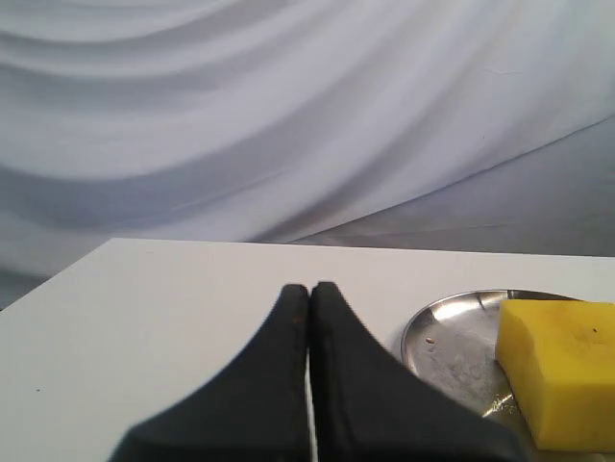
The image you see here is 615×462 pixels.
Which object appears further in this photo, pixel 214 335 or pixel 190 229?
pixel 190 229

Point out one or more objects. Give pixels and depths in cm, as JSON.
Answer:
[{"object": "sponge", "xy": [562, 371], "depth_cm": 34.9}, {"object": "plate", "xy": [449, 338], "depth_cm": 49.2}]

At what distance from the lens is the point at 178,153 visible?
3.872 ft

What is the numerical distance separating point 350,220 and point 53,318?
763 millimetres

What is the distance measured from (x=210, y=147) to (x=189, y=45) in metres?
0.24

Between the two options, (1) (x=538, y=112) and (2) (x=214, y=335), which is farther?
(1) (x=538, y=112)

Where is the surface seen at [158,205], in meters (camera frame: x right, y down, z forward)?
(-0.382, -0.011, 1.227)

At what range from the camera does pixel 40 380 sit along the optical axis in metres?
0.47

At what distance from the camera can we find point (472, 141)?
44.45 inches

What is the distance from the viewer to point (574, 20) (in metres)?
1.04

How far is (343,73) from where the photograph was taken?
3.603 ft

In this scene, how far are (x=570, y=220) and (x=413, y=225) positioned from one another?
377 mm

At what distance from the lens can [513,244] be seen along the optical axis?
1.20 meters

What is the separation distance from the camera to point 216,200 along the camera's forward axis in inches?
47.76

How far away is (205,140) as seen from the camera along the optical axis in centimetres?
116.6

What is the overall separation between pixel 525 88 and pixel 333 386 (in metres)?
1.17

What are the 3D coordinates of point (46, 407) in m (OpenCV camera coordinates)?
(-0.236, 0.180, 0.436)
